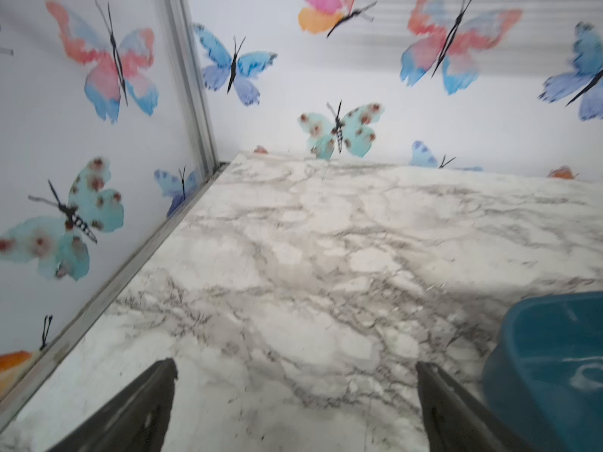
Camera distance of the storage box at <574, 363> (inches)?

around 8.3 inches

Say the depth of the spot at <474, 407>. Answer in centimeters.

around 6.9 centimeters

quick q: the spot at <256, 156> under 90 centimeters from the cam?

yes

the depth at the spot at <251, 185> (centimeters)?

around 42.0 centimeters

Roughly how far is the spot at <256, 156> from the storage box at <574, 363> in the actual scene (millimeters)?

around 484 millimeters

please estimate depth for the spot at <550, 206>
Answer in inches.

around 15.0 inches

